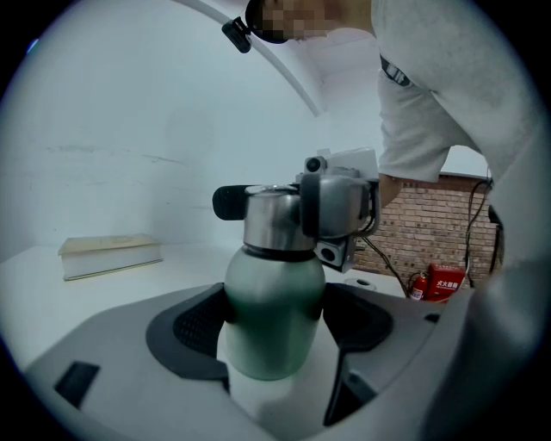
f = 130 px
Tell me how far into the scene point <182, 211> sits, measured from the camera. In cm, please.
40.5 cm
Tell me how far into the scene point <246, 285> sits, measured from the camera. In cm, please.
8.6 cm
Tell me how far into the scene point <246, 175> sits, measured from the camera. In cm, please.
61.8 cm
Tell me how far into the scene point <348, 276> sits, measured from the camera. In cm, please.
26.5 cm
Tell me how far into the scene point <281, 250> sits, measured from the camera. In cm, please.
8.7 cm
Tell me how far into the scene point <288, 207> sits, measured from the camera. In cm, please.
8.3 cm
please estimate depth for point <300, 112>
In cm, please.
103.8 cm
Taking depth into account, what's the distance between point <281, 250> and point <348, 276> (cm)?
26.7 cm
